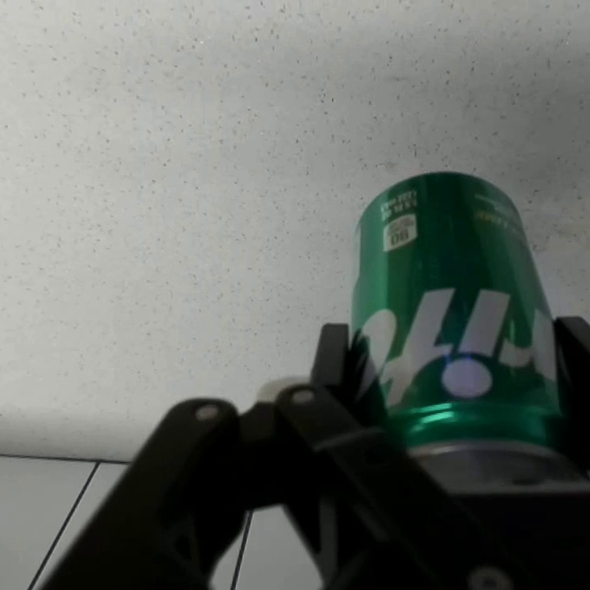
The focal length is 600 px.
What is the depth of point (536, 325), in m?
0.144
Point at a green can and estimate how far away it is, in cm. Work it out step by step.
Position in the image: (451, 316)
Opposite edges: (352, 352), (550, 317)
Apparent span = sqrt((550 - 352)^2 + (352 - 317)^2) = 201 px
Actual span: about 5.0 cm
Distance = focal length * actual span / apparent span = 600 * 5.0 / 201 = 14.9 cm
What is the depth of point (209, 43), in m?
0.457
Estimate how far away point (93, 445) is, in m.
0.721
